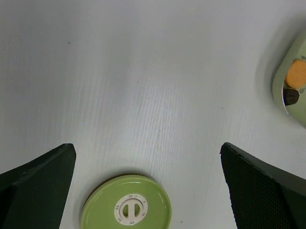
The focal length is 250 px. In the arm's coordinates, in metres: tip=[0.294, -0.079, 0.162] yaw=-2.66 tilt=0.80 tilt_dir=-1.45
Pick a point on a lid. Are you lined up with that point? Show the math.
Lid: at (126, 218)
Going straight down, the gripper lands at: (102, 117)
Gap right in the image ≈ 0.025 m
Gap up in the image ≈ -0.128 m
Image right, in the arm's axes = (cos(yaw), sin(yaw)) = (cos(-2.66), sin(-2.66)) = (-0.886, -0.463)
Image up, in the arm's axes = (-sin(yaw), cos(yaw)) = (0.463, -0.886)
Move = gap right × image right + gap up × image up = 0.025 × (-0.886, -0.463) + (-0.128) × (0.463, -0.886) = (-0.081, 0.102) m
Target = tip + move = (0.294, -0.079) + (-0.081, 0.102) = (0.213, 0.023) m
Length of the move = √((-0.081)² + 0.102²) = 0.130 m
Lined up (within 0.02 m)? 0.130 ≥ 0.02, so no
